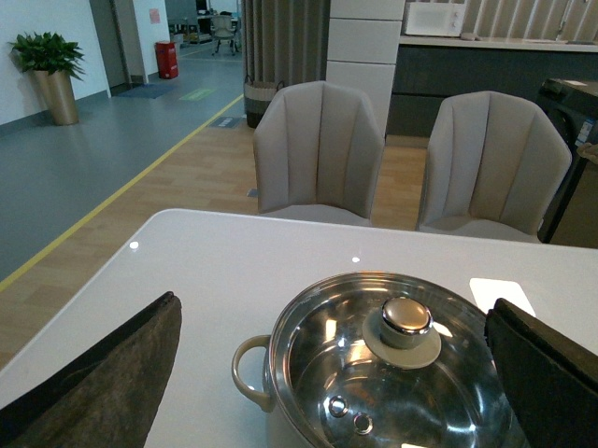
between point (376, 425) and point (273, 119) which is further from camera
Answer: It would be point (273, 119).
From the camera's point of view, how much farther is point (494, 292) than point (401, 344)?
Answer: The gap is 33.0 centimetres.
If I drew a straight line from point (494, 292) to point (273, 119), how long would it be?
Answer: The distance is about 97.5 centimetres.
